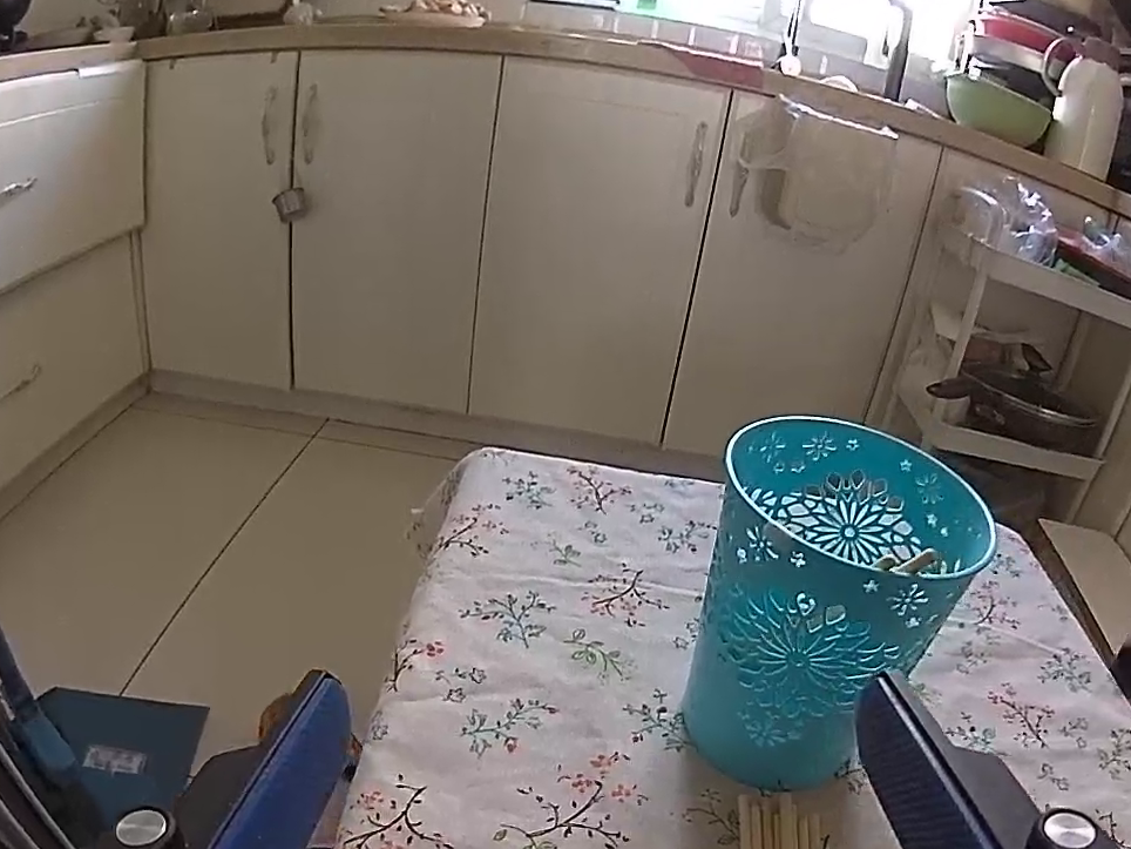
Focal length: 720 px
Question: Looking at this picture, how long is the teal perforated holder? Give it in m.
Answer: ~0.194m

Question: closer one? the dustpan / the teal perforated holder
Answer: The teal perforated holder

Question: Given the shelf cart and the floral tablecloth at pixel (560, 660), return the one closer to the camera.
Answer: The floral tablecloth

